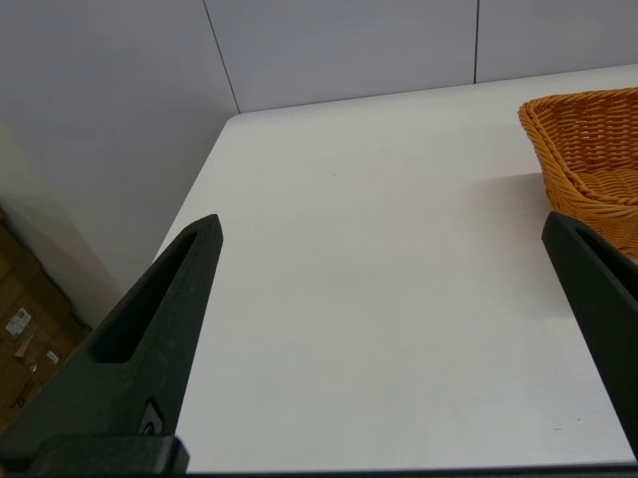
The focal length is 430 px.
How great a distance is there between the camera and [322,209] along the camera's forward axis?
1.626ft

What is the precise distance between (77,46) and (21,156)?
319 millimetres

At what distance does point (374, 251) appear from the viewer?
42.6cm

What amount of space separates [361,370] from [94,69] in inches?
26.89

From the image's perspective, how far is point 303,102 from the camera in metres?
0.742

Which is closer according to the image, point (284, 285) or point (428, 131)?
point (284, 285)

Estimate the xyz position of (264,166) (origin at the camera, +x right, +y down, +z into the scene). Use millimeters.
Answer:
(-73, -98, 597)

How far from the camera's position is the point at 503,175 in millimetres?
484

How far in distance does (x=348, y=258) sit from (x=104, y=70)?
1.876 feet

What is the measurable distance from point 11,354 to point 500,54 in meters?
1.189

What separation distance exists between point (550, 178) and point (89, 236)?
36.94 inches

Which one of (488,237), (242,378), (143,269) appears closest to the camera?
(242,378)

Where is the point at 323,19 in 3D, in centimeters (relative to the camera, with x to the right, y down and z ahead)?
(0.8, -33.4, 65.6)

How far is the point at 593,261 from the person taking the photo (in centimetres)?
9.1

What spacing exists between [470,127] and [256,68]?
0.358m

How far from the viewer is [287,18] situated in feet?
2.167

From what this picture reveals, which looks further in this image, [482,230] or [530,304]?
[482,230]

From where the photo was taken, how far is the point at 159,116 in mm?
779

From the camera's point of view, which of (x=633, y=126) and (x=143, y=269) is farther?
(x=143, y=269)

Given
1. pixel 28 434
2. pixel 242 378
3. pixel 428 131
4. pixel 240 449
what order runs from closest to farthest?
1. pixel 28 434
2. pixel 240 449
3. pixel 242 378
4. pixel 428 131

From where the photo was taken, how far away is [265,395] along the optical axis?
328 mm

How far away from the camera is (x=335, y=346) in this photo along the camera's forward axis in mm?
349

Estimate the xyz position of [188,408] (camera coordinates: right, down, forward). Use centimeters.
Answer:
(-9.8, 12.9, 33.2)
